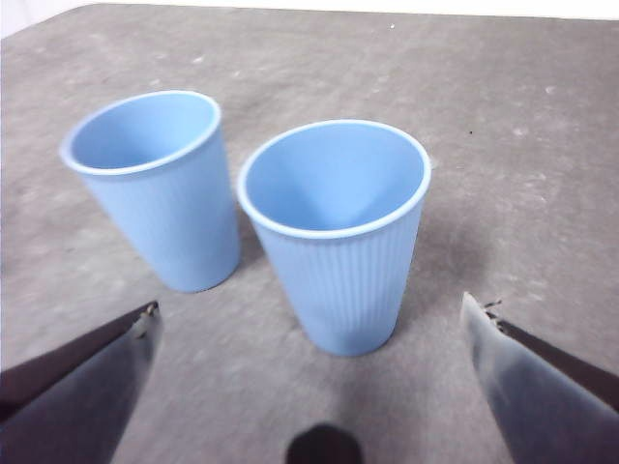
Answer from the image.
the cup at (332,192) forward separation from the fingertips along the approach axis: 4.4in
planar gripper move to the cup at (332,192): Right: 0.3in; up: 0.2in
